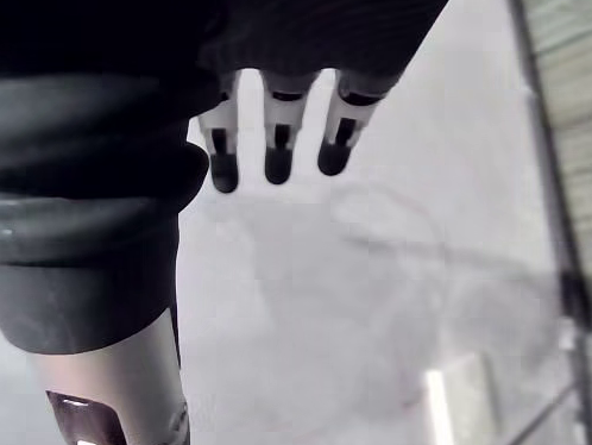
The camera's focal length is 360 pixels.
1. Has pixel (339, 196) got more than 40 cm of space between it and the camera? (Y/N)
N
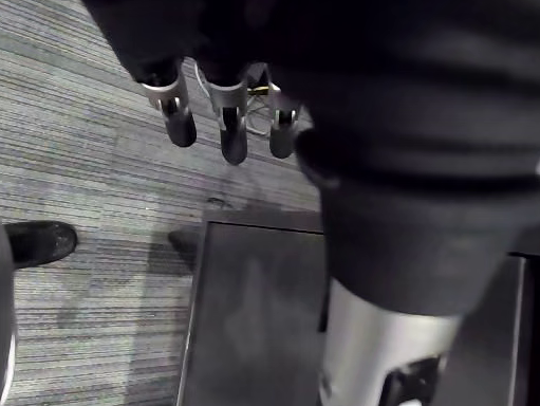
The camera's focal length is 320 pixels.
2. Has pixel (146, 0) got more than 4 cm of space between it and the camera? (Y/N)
Y
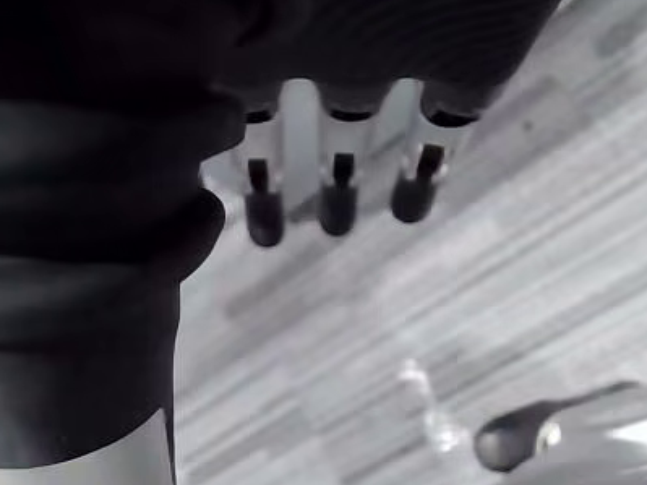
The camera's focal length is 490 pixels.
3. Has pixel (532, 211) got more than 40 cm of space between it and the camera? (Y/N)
Y
